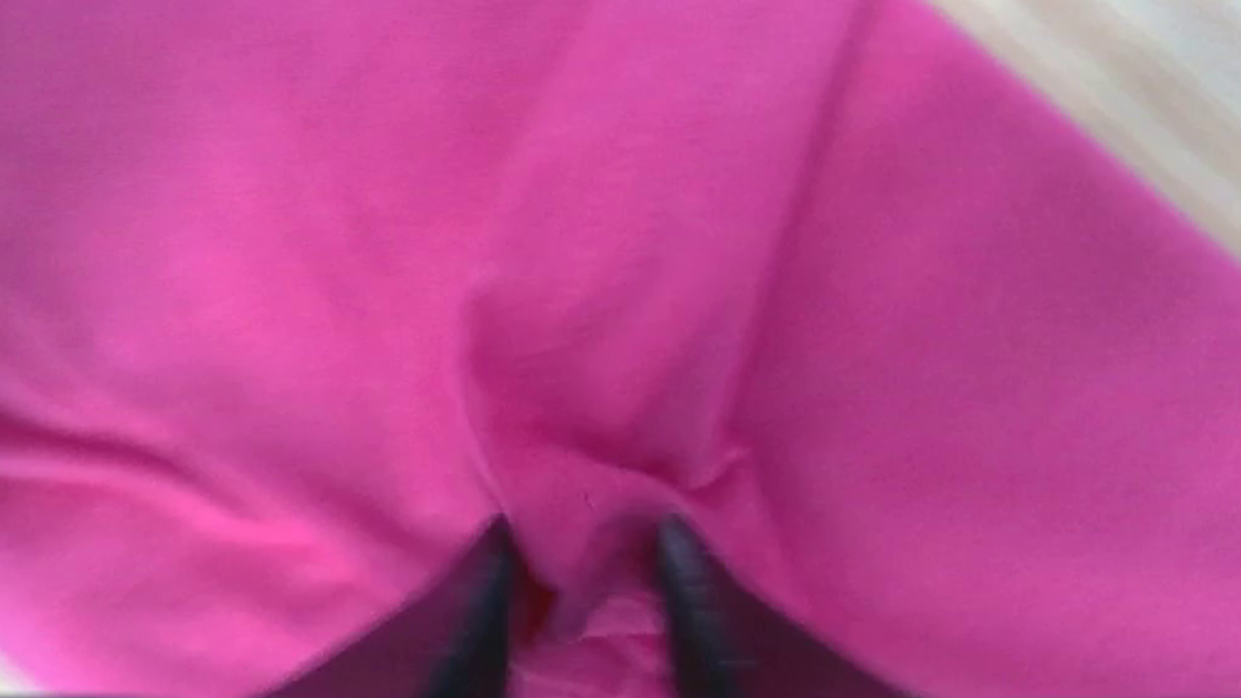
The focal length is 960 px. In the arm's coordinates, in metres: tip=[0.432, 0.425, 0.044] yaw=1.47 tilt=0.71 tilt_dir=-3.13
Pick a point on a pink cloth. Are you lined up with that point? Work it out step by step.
Pink cloth: at (341, 198)
Where the gripper would land, going straight down: (589, 540)
Error right in the picture ≈ -0.042 m
Error up in the picture ≈ 0.053 m
Picture right, in the arm's axes = (cos(yaw), sin(yaw)) = (cos(1.47), sin(1.47)) = (0.101, 0.995)
Picture up, in the arm's axes = (-sin(yaw), cos(yaw)) = (-0.995, 0.101)
Move = error right × picture right + error up × picture up = -0.042 × (0.101, 0.995) + 0.053 × (-0.995, 0.101) = (-0.057, -0.036) m
Target = tip + move = (0.432, 0.425) + (-0.057, -0.036) = (0.375, 0.389) m
Distance to move = √((-0.057)² + (-0.036)²) = 0.067 m
Lined up (within 0.02 m)? 0.067 ≥ 0.02, so no
